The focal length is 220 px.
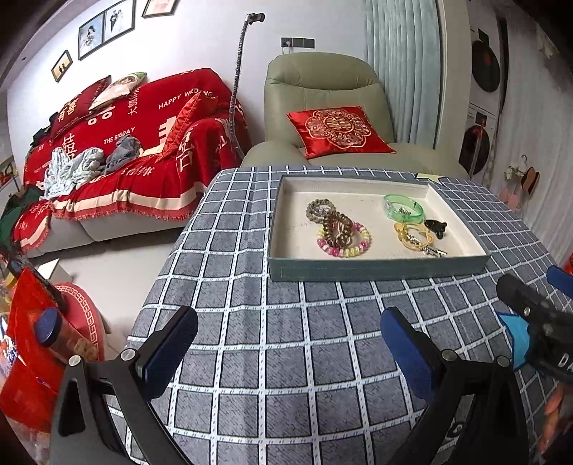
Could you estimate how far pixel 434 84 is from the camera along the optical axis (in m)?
0.780

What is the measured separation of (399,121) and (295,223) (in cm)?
129.9

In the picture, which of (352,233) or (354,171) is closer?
(352,233)

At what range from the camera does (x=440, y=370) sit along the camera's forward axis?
56 mm

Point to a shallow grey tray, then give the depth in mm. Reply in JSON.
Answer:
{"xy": [376, 274], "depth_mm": 221}

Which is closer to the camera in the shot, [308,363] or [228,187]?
[308,363]

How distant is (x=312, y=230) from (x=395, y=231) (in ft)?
0.395

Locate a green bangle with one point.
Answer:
[403,207]

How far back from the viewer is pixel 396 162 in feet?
2.516

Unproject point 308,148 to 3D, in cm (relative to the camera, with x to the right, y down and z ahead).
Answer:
(8.3, -42.1, 90.6)

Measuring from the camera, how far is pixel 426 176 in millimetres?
476

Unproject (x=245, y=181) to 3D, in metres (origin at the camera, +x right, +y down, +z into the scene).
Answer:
(-0.090, -0.132, 0.439)

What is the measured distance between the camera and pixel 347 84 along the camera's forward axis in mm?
1036

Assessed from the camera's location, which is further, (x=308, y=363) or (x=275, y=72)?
(x=275, y=72)

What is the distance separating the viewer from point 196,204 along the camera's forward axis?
884 millimetres

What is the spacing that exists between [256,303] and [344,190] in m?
0.263

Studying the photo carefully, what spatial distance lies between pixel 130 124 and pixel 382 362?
1782 mm

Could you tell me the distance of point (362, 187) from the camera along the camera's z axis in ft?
1.230

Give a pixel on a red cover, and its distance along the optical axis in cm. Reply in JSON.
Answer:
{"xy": [122, 192], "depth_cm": 80.6}

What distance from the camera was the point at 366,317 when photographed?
0.197 meters

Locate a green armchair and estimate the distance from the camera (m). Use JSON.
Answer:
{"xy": [322, 93], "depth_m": 1.043}
